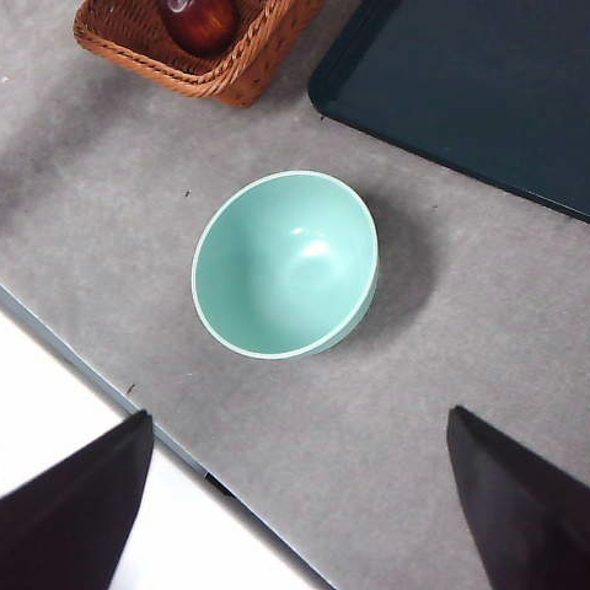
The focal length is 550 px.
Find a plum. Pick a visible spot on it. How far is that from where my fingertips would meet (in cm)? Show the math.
Where the fingertips would meet: pixel (304, 426), depth: about 12.3 cm
Plum: pixel (200, 20), depth: about 44.5 cm
Forward = object depth - fingertip depth = 44.5 - 12.3 = 32.2 cm
Right of the fingertips: about -8.0 cm
Down from the fingertips: about -24.8 cm
Total distance = sqrt(forward^2 + right^2 + down^2) = sqrt(32.2^2 + (-8.0)^2 + (-24.8)^2) = 41.4 cm
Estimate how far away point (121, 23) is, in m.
0.498
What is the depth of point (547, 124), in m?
0.351
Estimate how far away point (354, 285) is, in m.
0.358
